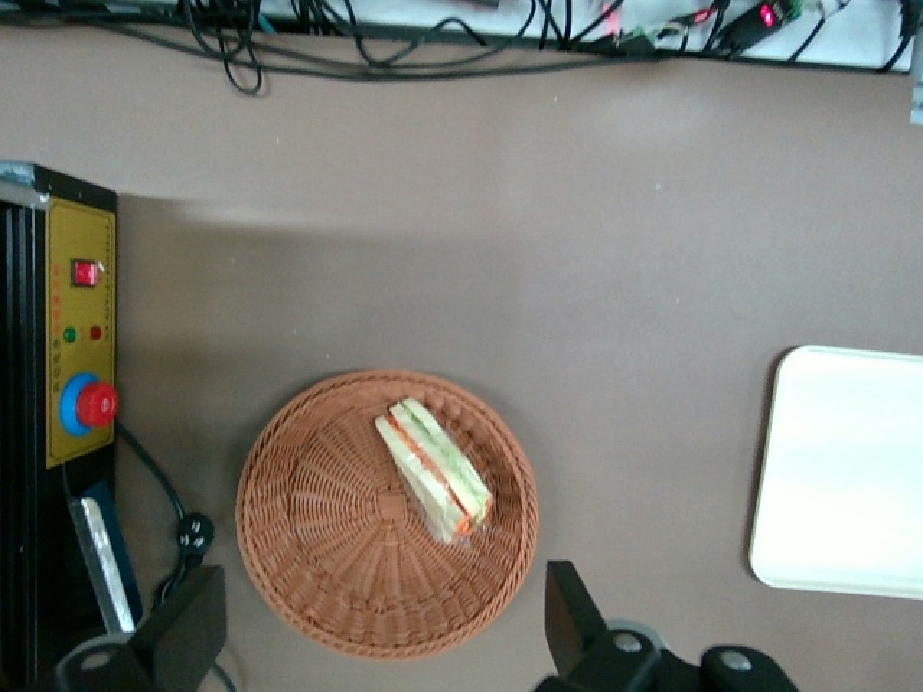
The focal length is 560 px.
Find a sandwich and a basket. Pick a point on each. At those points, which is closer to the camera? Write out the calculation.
Sandwich: pixel (440, 476), depth ≈ 49.8 cm
Basket: pixel (343, 558), depth ≈ 59.1 cm
Compare the depths: 49.8 < 59.1
Answer: sandwich
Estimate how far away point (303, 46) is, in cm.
56.7
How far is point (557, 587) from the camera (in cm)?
13.2
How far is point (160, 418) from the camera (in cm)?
59.2
